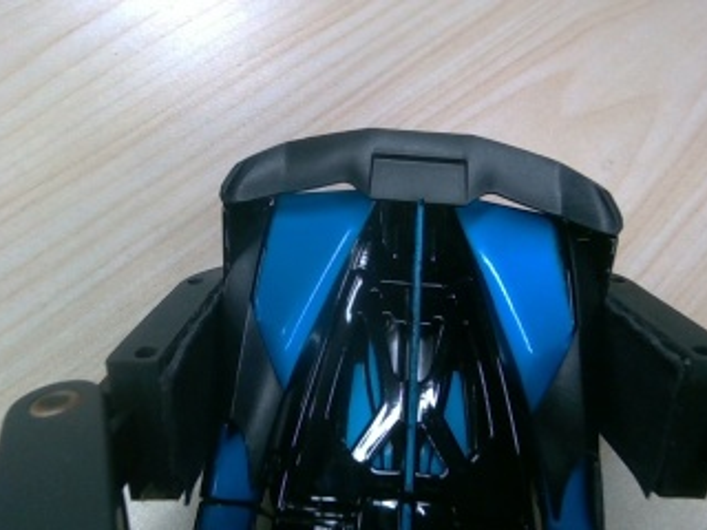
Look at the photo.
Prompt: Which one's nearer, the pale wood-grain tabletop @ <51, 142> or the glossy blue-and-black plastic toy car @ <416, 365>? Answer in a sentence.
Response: In the depth comparison of the pale wood-grain tabletop @ <51, 142> and the glossy blue-and-black plastic toy car @ <416, 365>, the closer one is the glossy blue-and-black plastic toy car.

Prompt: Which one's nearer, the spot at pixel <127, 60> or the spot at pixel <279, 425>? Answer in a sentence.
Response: In the depth comparison of the spot at pixel <127, 60> and the spot at pixel <279, 425>, the closer one is the spot at pixel <279, 425>.

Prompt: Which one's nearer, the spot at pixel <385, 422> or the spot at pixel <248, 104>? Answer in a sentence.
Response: In the depth comparison of the spot at pixel <385, 422> and the spot at pixel <248, 104>, the closer one is the spot at pixel <385, 422>.

